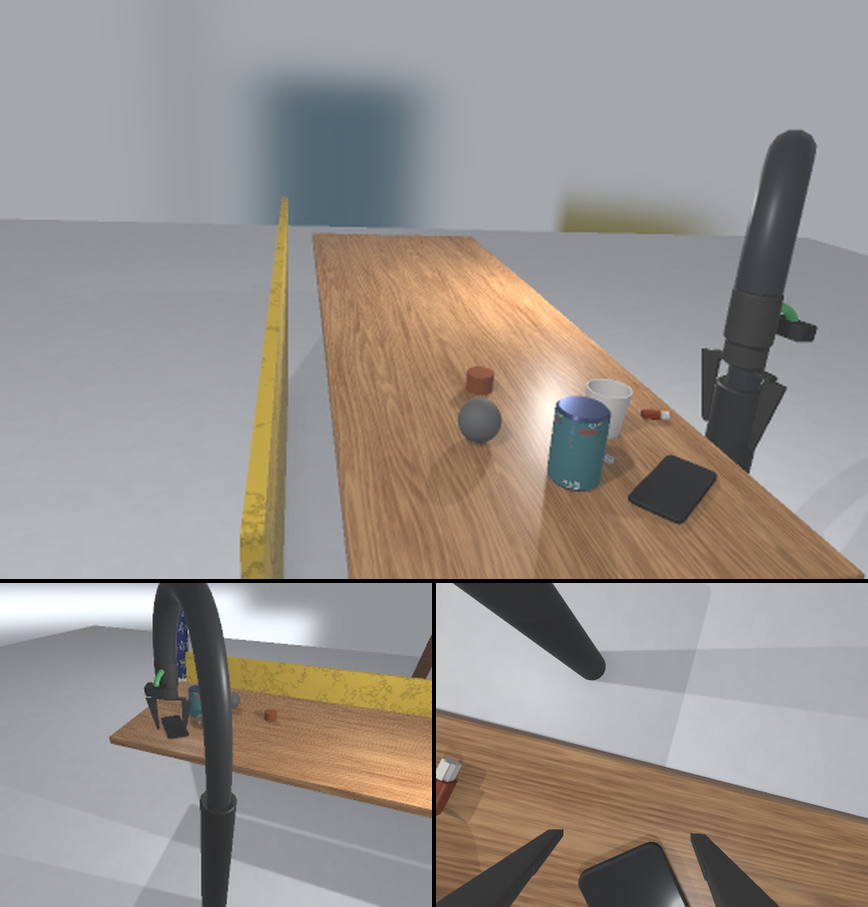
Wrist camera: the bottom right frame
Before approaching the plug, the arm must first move 142 mm left and 22 mm up.
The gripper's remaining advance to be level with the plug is 46 mm.
